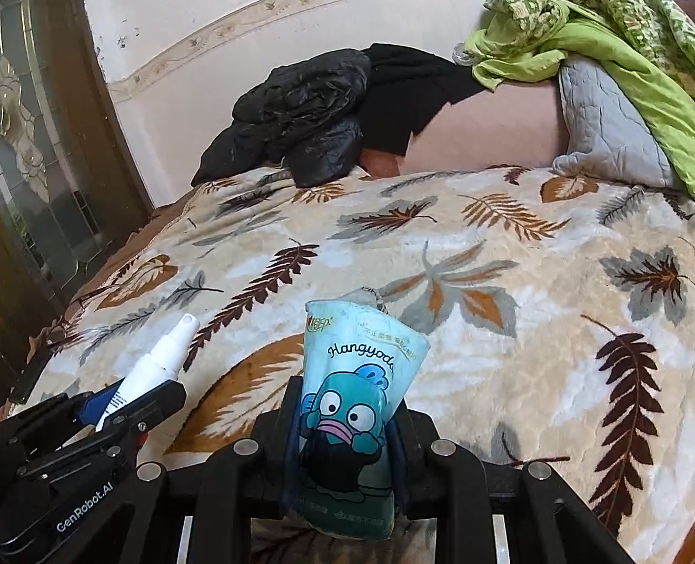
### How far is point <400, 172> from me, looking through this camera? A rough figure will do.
27in.

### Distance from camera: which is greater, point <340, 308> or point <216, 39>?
Point <216, 39>.

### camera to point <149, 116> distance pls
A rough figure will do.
38in.

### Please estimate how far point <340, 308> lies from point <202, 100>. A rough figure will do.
45in.

